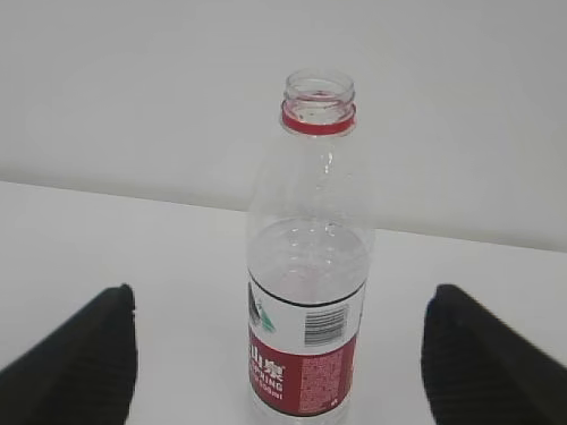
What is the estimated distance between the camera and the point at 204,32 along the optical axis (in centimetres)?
44.0

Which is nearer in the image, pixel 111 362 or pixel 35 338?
pixel 111 362

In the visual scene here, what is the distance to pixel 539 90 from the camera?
1.394 ft

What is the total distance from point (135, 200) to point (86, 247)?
0.075 m

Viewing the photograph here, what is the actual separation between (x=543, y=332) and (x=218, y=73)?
324mm

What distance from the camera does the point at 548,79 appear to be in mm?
419

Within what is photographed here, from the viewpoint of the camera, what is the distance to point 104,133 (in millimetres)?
518

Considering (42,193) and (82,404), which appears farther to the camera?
(42,193)

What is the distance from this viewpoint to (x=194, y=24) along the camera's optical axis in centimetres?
43.8

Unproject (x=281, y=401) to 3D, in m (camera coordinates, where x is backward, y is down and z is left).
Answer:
(-0.317, 0.106, 0.001)

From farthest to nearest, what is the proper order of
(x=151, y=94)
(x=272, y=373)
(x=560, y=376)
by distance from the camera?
(x=151, y=94) → (x=272, y=373) → (x=560, y=376)

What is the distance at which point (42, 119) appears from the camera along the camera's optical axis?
521 millimetres

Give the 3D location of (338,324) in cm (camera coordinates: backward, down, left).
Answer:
(-27.9, 5.6, -2.7)

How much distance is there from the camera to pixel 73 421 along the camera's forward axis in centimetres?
8.8

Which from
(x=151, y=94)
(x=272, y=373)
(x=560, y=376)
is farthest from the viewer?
(x=151, y=94)

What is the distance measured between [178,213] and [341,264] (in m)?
0.290

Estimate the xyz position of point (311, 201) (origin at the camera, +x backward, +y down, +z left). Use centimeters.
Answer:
(-24.6, -0.5, -1.2)

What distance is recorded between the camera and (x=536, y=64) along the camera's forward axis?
413mm

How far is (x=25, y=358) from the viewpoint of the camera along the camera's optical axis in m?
0.089

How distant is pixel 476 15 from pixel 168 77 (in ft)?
0.820

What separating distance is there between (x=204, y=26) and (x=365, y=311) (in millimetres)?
257

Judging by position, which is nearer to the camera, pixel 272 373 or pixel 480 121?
pixel 272 373

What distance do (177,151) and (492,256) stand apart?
0.297 meters
